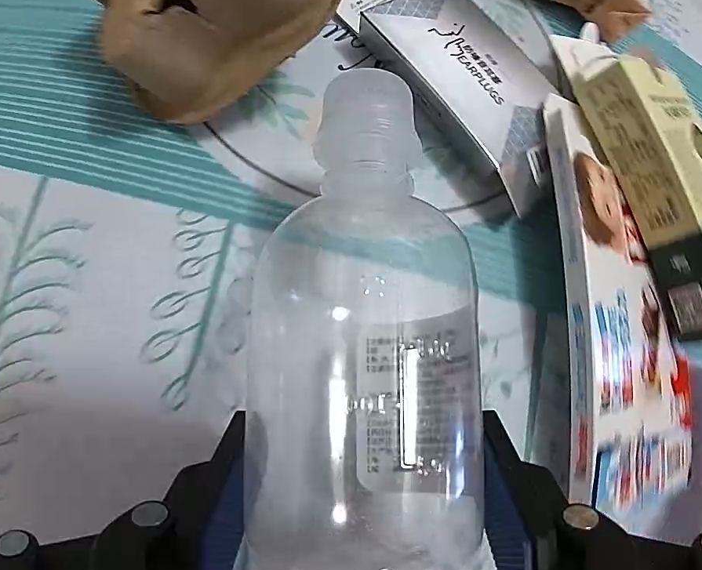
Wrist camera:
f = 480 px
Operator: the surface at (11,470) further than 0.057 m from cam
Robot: Yes.
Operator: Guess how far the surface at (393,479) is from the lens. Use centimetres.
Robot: 7.6 cm.
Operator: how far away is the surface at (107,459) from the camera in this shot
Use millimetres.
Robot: 135 mm.
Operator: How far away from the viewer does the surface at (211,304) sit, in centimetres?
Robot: 15.4 cm.
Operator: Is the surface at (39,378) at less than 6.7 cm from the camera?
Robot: No.
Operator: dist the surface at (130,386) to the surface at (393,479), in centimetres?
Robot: 10.3 cm.
